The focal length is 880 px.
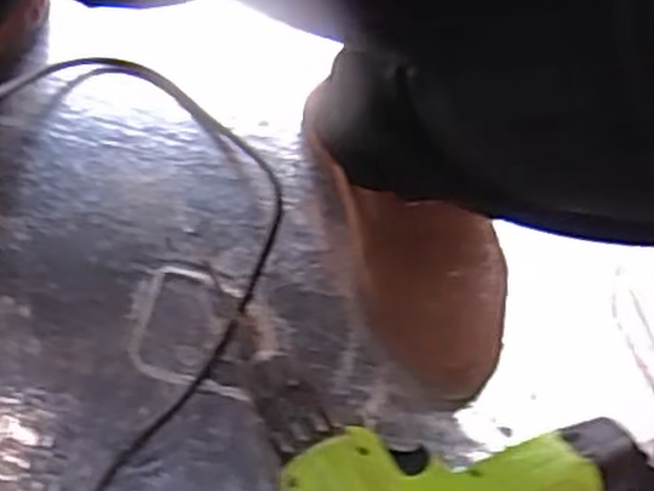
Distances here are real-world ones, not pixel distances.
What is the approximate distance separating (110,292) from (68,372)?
6.2cm

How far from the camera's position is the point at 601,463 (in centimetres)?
51.0

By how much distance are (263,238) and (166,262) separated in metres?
0.071

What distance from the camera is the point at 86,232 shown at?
60.0 cm

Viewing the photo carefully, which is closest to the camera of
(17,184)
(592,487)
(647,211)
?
(647,211)

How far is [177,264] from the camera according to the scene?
1.941 feet

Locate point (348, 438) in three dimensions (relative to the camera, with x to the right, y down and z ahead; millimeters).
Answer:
(12, 110, 506)

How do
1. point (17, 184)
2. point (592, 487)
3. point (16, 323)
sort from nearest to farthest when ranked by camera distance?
point (592, 487) → point (16, 323) → point (17, 184)

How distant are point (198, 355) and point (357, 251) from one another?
126mm

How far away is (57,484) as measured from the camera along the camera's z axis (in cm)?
50.1

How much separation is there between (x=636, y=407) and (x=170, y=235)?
330 mm

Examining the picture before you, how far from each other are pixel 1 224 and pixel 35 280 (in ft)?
0.169

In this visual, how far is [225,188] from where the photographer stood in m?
0.631

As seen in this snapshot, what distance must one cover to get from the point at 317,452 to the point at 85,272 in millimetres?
211

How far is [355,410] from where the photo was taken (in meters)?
0.557

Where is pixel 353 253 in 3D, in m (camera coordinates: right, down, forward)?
(0.017, 0.006, 0.599)

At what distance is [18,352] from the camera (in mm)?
548

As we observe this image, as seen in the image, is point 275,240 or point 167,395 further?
point 275,240

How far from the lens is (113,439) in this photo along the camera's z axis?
519 mm

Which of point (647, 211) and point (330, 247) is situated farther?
point (330, 247)

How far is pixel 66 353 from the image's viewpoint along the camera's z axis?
1.806 feet

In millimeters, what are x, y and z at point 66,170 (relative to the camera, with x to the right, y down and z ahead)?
(-191, -55, 626)

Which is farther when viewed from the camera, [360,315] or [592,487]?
[360,315]
